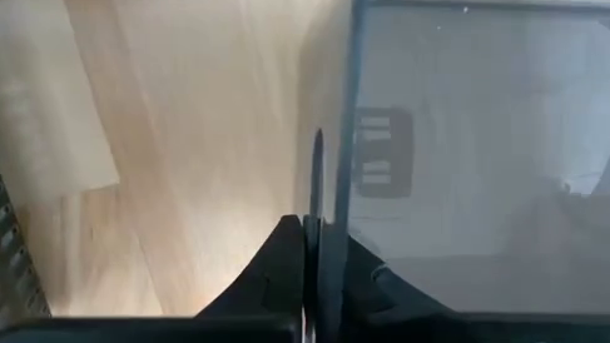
point (405, 263) distance to camera	0.147 m
line length point (405, 263) to point (540, 213)	0.052 m
range offset point (307, 11) behind point (302, 284)	0.049 m
real distance point (282, 145) to point (266, 261)	0.057 m
